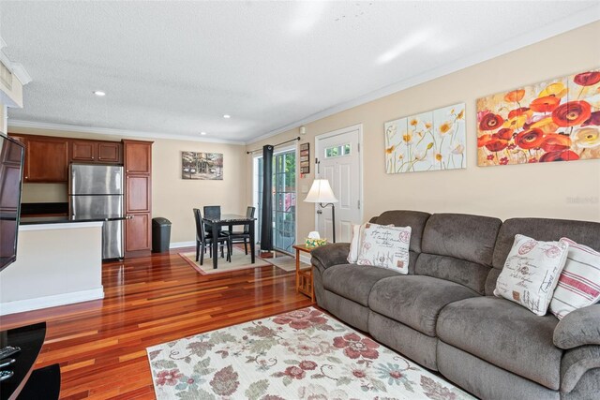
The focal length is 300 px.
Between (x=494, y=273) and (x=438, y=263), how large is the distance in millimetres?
447

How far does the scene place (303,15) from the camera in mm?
2059

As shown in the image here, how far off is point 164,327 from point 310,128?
3464mm

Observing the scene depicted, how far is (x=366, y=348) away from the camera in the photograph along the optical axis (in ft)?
7.32

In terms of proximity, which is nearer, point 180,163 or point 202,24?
point 202,24

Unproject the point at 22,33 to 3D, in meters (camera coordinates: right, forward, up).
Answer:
(-2.16, 2.30, 1.30)

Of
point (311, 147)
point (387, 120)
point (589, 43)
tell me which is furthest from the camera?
point (311, 147)

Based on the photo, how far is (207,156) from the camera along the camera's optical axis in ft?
22.3

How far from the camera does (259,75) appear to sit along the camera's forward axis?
3141mm

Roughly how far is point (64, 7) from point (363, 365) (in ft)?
10.3

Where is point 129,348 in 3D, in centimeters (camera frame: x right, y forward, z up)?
(-130, 226, -113)

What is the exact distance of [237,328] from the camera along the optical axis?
2570 mm

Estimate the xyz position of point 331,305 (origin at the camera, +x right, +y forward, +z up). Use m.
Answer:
(0.30, 2.81, -1.01)

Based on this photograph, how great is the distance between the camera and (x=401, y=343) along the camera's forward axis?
2.09 metres

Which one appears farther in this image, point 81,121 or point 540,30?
point 81,121

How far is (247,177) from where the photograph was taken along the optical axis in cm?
725

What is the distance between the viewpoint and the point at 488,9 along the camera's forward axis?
6.57 feet

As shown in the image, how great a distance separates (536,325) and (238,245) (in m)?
5.67

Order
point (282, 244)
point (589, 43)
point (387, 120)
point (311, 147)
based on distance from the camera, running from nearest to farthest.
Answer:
point (589, 43) < point (387, 120) < point (311, 147) < point (282, 244)

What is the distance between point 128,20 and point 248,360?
101 inches

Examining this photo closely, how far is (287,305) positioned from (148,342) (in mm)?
1310

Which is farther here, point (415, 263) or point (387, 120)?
point (387, 120)

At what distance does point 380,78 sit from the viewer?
3201mm
